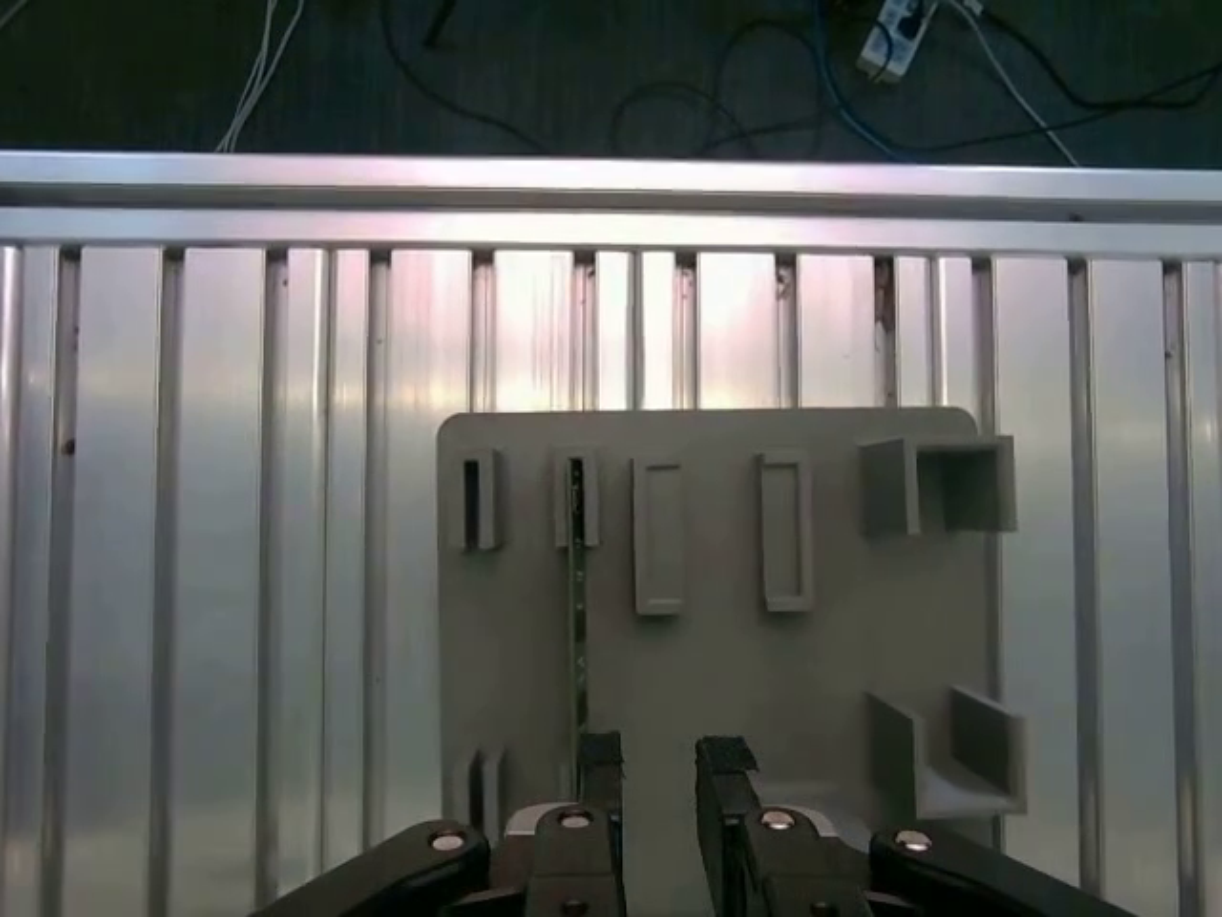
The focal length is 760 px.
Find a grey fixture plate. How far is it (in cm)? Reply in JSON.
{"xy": [753, 616], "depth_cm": 28.4}
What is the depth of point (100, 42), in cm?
112.4
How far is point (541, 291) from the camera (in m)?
0.296
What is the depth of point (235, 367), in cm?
29.1
